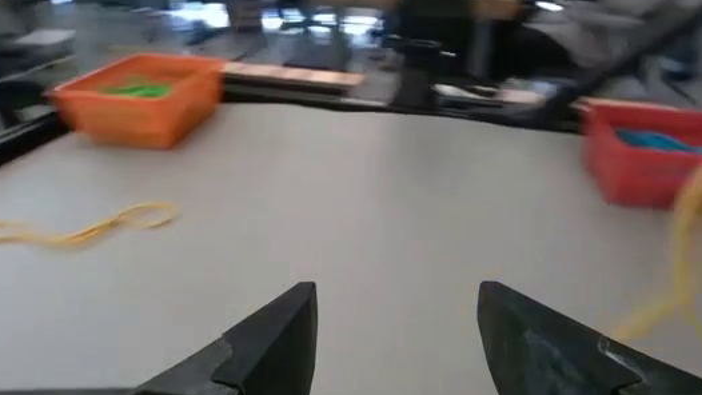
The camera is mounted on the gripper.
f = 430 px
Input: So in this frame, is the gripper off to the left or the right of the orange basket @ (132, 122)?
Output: right
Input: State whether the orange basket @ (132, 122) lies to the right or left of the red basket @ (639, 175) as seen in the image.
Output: left
